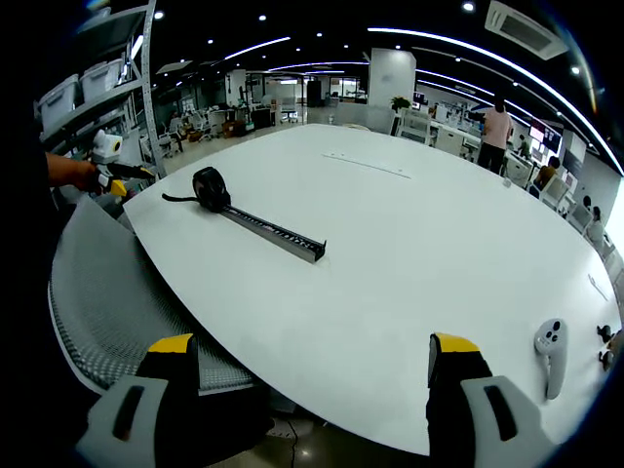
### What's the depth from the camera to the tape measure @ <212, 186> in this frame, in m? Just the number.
0.356

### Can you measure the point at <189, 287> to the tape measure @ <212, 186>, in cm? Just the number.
20.4

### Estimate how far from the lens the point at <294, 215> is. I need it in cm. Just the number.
37.5

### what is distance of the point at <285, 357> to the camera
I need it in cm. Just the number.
18.8

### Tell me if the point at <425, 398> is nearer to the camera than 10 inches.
yes

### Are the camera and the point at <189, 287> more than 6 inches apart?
yes

